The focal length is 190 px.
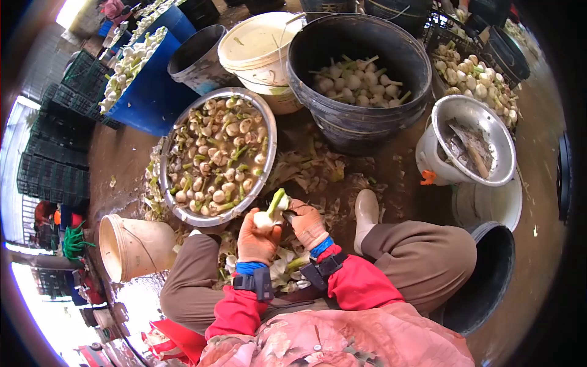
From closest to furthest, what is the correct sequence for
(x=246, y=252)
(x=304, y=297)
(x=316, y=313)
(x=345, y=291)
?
(x=316, y=313) < (x=345, y=291) < (x=246, y=252) < (x=304, y=297)

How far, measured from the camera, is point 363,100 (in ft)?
1.718

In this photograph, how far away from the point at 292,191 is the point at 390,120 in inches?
18.49

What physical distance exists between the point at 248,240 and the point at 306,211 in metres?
0.145

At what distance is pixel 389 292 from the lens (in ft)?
0.801

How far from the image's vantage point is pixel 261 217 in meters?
0.422

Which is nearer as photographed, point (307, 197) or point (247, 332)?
point (247, 332)

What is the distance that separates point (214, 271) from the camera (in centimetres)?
52.8

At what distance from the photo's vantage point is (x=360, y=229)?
0.562 m

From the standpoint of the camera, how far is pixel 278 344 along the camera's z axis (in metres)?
0.179

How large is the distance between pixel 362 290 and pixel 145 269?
0.857 metres

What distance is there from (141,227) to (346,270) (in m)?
0.840

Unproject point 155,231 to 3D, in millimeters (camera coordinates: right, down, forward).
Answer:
(-628, 253, 715)

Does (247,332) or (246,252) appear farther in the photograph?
(246,252)

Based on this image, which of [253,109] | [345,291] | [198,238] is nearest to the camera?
[345,291]

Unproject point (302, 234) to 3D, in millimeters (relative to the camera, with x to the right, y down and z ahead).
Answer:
(34, 116, 375)

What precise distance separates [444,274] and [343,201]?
1.610 ft

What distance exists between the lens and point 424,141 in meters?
0.511

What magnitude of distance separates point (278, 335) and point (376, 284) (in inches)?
7.45

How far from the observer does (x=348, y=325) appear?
0.205 meters

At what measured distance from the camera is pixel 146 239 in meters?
0.625

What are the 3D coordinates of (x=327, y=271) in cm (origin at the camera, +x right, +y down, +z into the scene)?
(8.4, 19.0, 34.6)

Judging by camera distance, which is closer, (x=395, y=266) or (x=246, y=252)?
(x=395, y=266)
